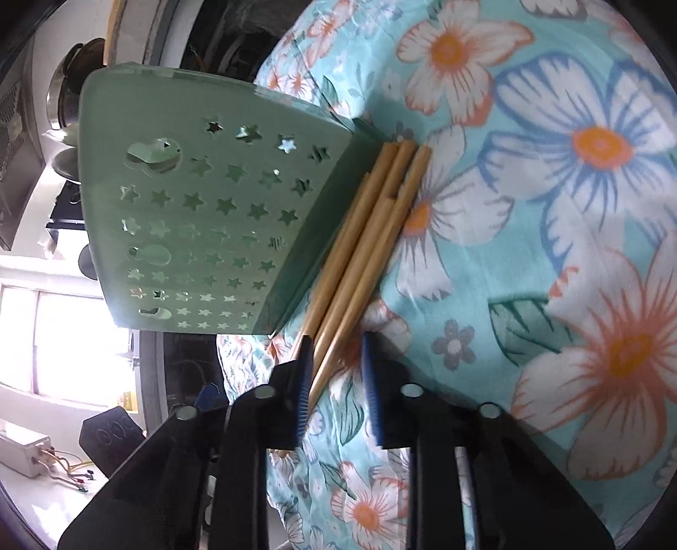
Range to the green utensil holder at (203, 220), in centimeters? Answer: 11 centimeters
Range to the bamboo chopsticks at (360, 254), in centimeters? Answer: 12 centimeters
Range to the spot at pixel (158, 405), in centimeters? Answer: 84 centimeters
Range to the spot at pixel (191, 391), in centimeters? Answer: 109 centimeters
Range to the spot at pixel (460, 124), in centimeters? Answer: 7 centimeters
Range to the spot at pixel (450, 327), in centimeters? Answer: 8 centimeters
